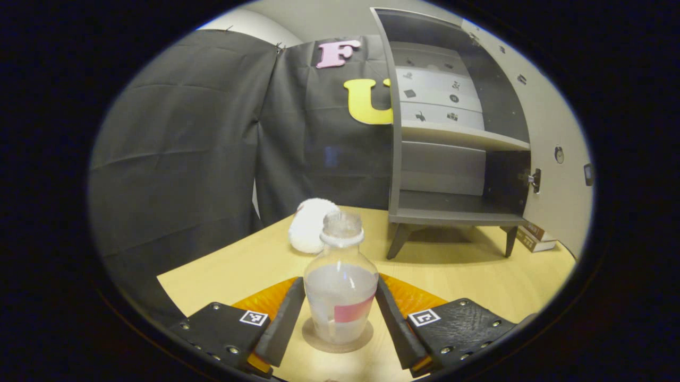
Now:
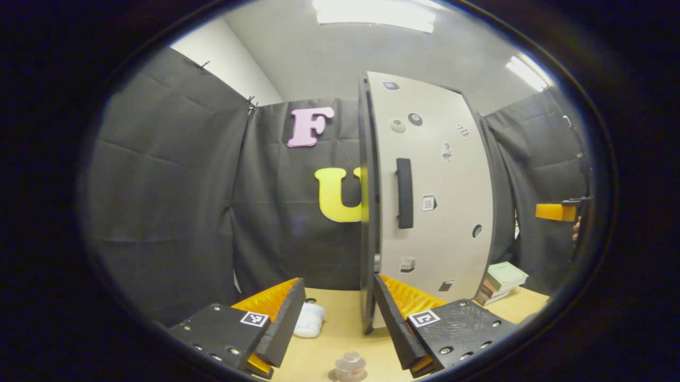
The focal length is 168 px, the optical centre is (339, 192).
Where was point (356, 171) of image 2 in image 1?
[385, 81]
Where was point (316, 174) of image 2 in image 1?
[345, 84]
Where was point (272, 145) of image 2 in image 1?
[301, 69]
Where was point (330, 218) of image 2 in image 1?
[360, 120]
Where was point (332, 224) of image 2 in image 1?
[361, 127]
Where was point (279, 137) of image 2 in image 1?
[307, 63]
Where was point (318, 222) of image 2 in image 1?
[346, 126]
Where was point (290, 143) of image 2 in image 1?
[319, 65]
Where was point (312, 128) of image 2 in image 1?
[340, 54]
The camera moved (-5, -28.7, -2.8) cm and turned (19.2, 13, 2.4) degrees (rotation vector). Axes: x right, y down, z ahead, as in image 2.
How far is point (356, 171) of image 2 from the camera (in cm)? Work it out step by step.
Same point in image 1: (385, 81)
Lens distortion: too large to triangulate
Depth ≈ 96.0 cm
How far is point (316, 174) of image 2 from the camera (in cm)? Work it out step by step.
Same point in image 1: (345, 84)
Lens distortion: too large to triangulate
Depth ≈ 96.6 cm
